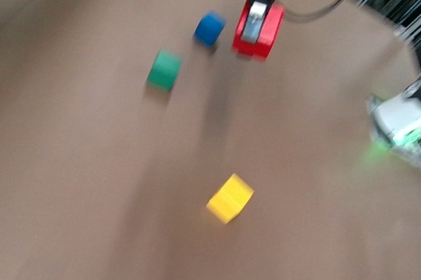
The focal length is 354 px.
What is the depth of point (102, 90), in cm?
65.8
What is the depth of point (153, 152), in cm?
63.8
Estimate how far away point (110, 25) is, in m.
0.757
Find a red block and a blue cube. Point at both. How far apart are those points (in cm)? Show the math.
Red block: pixel (269, 29), depth ≈ 50.1 cm
Blue cube: pixel (209, 27), depth ≈ 81.6 cm
Gap in the image plane ≈ 15.9 cm
Depth gap = 81.6 - 50.1 = 31.5 cm
Total distance = √(gap in the image plane² + depth gap²) = √(15.9² + 31.5²) = 35.3 cm
